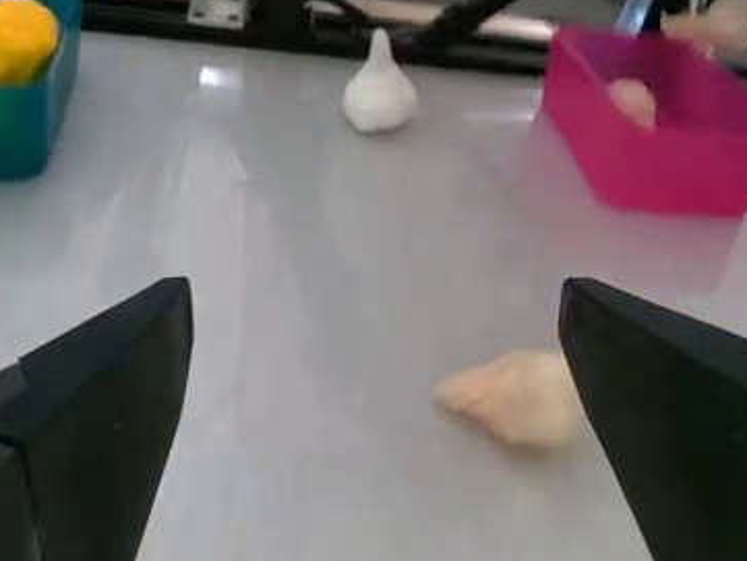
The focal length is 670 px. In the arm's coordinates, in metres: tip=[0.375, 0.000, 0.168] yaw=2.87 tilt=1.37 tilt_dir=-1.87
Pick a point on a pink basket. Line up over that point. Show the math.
Pink basket: pixel (696, 166)
Where the gripper would land: below the image
Error right in the image ~ 0.258 m
Error up in the image ~ 0.310 m
Image right, in the arm's axes = (cos(yaw), sin(yaw)) = (cos(2.87), sin(2.87)) = (-0.963, 0.268)
Image up, in the arm's axes = (-sin(yaw), cos(yaw)) = (-0.268, -0.963)
Move = error right * image right + error up * image up = 0.258 * (-0.963, 0.268) + 0.310 * (-0.268, -0.963) = (-0.332, -0.229) m
Goal = tip + move = (0.375, 0.000) + (-0.332, -0.229) = (0.043, -0.229) m
Distance to move = sqrt((-0.332)**2 + (-0.229)**2) = 0.403 m
Lined up to begin with (within 0.02 m)? 0.403 >= 0.02, so no
